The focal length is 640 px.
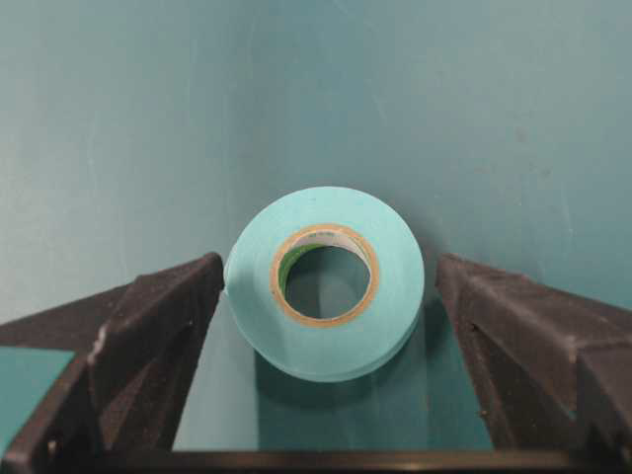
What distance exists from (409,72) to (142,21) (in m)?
0.096

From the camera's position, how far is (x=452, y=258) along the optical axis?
0.476ft

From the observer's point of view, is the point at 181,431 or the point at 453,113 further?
the point at 453,113

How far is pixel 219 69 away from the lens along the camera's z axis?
0.701ft

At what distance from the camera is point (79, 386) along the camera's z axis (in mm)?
83

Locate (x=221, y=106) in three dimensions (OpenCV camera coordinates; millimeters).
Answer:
(-30, -46, 208)

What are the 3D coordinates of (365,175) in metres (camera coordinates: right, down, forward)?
(0.016, -0.021, 0.192)

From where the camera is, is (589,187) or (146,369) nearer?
(146,369)

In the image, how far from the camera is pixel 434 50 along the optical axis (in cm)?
20.5

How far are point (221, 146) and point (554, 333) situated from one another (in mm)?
133

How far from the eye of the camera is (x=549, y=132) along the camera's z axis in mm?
190

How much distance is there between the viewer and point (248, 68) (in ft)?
0.696

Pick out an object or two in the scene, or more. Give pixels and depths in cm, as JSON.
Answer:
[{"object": "tape", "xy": [327, 280], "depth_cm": 18.2}]

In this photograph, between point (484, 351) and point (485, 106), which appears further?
point (485, 106)

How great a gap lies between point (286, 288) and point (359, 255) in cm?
2.3

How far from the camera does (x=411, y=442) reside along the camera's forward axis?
0.534ft

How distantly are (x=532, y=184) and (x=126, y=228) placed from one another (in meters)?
0.121

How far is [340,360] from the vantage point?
0.164 meters
